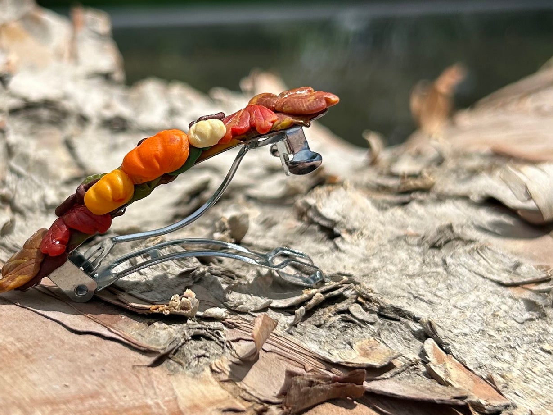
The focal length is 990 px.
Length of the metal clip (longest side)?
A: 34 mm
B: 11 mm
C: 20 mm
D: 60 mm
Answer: D
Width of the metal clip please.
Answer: 9 mm.
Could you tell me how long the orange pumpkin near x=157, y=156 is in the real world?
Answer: 14 mm.
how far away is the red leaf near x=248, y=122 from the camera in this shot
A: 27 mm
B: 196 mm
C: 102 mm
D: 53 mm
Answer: B
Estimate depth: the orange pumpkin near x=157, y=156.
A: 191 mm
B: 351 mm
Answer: A
